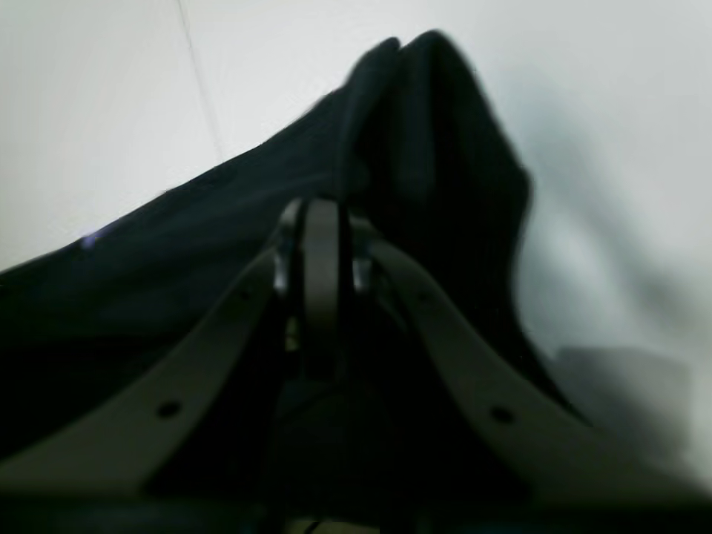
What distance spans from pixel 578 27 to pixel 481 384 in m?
0.19

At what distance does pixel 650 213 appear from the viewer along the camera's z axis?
0.18 m

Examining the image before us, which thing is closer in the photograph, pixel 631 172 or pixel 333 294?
pixel 333 294

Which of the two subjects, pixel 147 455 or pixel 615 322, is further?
pixel 615 322

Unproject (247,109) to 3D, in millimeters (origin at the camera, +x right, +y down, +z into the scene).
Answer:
(-63, -90, 230)

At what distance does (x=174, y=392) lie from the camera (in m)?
0.06

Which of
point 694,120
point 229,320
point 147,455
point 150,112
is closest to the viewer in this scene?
point 147,455

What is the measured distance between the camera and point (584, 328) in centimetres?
19.3

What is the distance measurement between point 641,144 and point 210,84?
22.4 centimetres

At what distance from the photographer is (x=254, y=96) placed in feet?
0.75

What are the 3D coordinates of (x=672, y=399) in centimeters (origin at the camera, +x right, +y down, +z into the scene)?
(13.8, 5.8, 18.4)

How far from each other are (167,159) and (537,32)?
213 millimetres

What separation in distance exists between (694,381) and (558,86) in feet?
0.47

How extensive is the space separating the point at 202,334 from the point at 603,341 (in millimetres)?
185

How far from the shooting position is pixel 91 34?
265 mm

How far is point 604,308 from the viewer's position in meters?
0.19

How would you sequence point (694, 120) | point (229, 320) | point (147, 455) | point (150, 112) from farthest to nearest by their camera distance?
point (150, 112), point (694, 120), point (229, 320), point (147, 455)

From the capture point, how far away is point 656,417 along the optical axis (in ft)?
0.61

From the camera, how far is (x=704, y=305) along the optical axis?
17.8 cm

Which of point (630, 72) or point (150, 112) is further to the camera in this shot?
point (150, 112)

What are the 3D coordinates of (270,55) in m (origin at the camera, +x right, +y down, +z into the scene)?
(-0.049, -0.120, 0.227)

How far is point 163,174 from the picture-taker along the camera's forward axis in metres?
0.25

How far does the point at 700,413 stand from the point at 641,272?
65 millimetres
